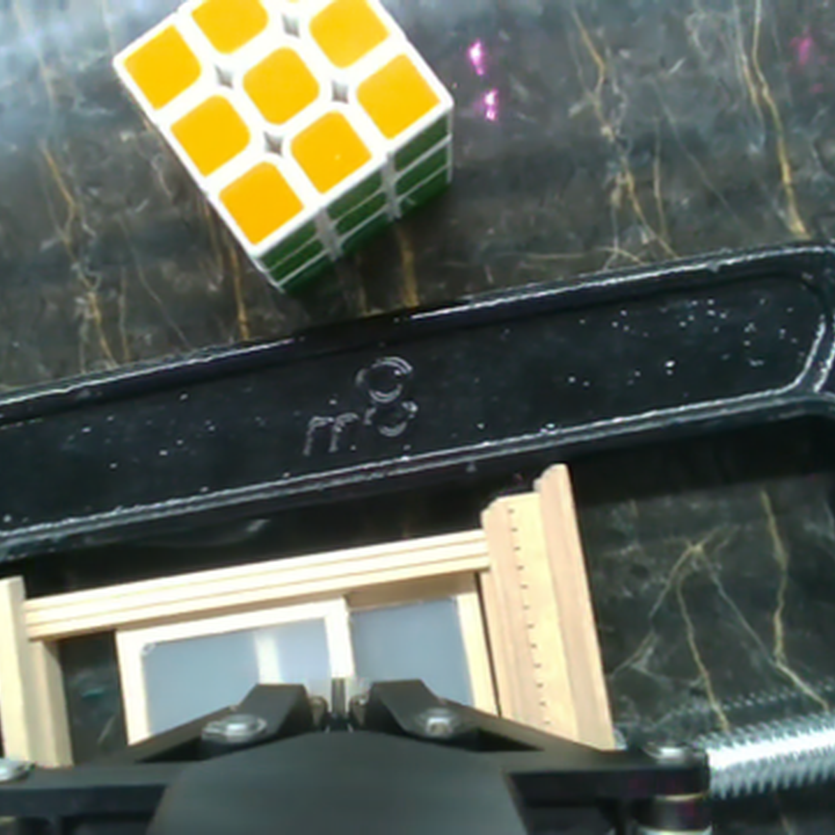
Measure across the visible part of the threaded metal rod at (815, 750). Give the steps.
True size: about 1.5 cm
Endpoints: (809, 717), (821, 783)
Size in the image = sqrt((821 - 809)^2 + (783 - 717)^2) = 67 px
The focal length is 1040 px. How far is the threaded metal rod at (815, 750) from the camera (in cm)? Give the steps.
Depth = focal length * true size / size in the image = 1040 * 1.5 / 67 = 23.3 cm
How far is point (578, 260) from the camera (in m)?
0.272
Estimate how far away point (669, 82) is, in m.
0.274
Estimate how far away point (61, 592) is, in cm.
26.6
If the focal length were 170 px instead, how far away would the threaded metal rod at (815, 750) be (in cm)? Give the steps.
Depth = focal length * true size / size in the image = 170 * 1.5 / 67 = 3.8 cm
